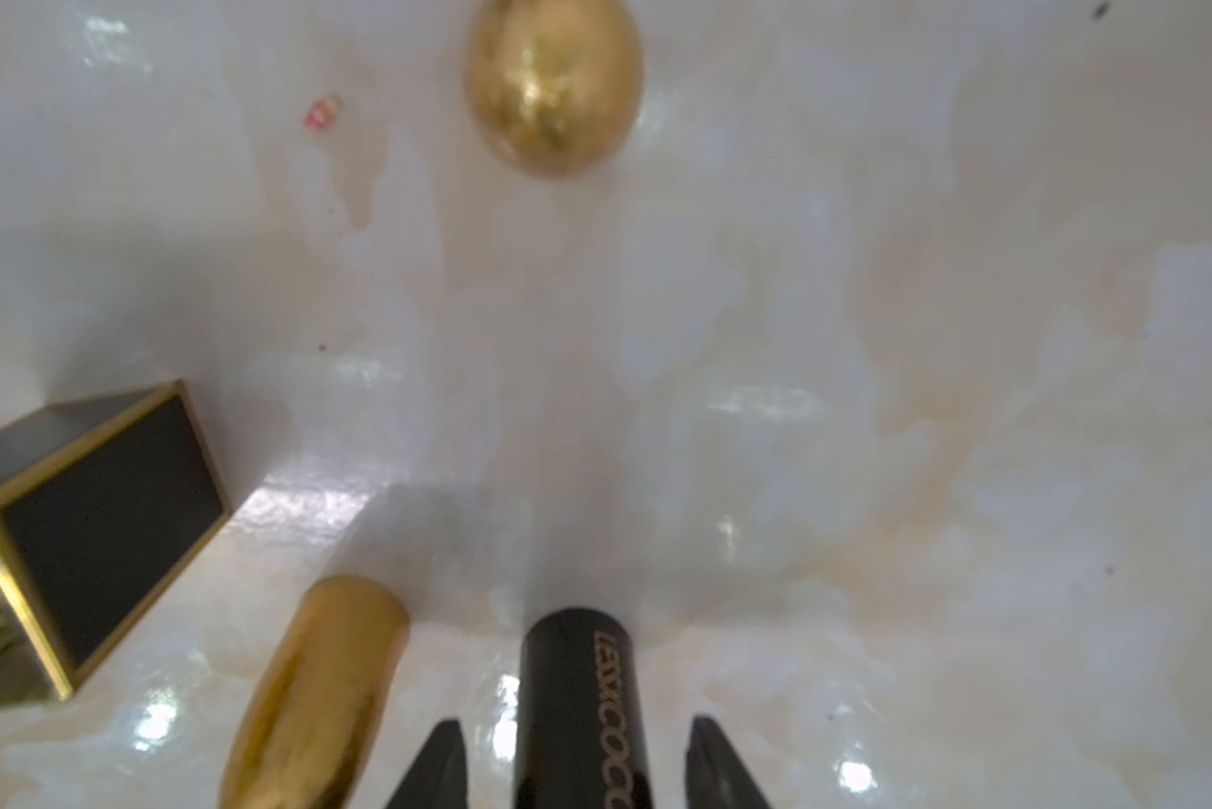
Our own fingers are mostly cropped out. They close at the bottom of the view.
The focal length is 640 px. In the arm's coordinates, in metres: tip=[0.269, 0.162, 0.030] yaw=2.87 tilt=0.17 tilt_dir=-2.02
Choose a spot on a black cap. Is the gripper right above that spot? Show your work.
Black cap: pixel (580, 774)
Where the gripper would land: (578, 765)
Gap right in the image ≈ 0.001 m
Gap up in the image ≈ 0.009 m
Image right, in the arm's axes = (cos(yaw), sin(yaw)) = (cos(2.87), sin(2.87)) = (-0.963, 0.268)
Image up, in the arm's axes = (-sin(yaw), cos(yaw)) = (-0.268, -0.963)
Move = gap right × image right + gap up × image up = 0.001 × (-0.963, 0.268) + 0.009 × (-0.268, -0.963) = (-0.003, -0.008) m
Goal = tip + move = (0.269, 0.162) + (-0.003, -0.008) = (0.266, 0.154) m
Distance to move = √((-0.003)² + (-0.008)²) = 0.009 m
Lined up (within 0.02 m)? 0.009 < 0.02, so yes
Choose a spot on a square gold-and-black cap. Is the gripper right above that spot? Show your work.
Square gold-and-black cap: pixel (8, 544)
Where the gripper would land: (578, 765)
Gap right in the image ≈ -0.059 m
Gap up in the image ≈ 0.043 m
Image right, in the arm's axes = (cos(yaw), sin(yaw)) = (cos(2.87), sin(2.87)) = (-0.963, 0.268)
Image up, in the arm's axes = (-sin(yaw), cos(yaw)) = (-0.268, -0.963)
Move = gap right × image right + gap up × image up = -0.059 × (-0.963, 0.268) + 0.043 × (-0.268, -0.963) = (0.045, -0.057) m
Goal = tip + move = (0.269, 0.162) + (0.045, -0.057) = (0.314, 0.105) m
Distance to move = √(0.045² + (-0.057)²) = 0.073 m
Lined up (within 0.02 m)? 0.073 ≥ 0.02, so no
